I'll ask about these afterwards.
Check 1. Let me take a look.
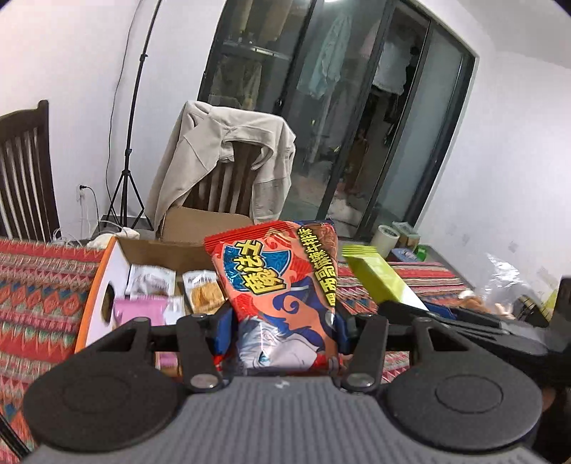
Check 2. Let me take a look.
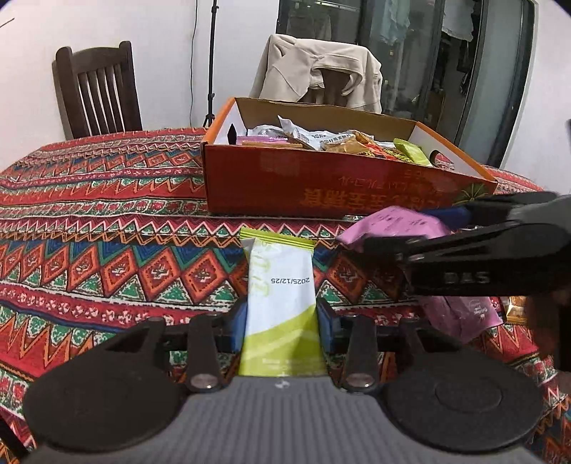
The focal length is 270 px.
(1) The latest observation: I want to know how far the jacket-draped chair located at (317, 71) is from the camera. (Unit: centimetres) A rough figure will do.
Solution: 93 cm
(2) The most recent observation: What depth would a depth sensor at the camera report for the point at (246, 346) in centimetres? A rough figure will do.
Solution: 12 cm
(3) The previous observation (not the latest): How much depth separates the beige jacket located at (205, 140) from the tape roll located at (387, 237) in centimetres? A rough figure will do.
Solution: 118 cm
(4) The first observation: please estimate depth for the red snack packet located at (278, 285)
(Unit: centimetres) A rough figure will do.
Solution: 13 cm
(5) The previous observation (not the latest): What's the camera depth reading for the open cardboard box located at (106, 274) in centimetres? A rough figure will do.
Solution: 30 cm
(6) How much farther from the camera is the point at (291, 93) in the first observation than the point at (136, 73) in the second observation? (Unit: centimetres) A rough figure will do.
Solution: 86 cm
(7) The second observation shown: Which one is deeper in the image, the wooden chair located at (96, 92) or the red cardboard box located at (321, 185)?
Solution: the wooden chair
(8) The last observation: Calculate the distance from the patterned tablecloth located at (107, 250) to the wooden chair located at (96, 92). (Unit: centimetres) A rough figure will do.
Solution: 68 cm
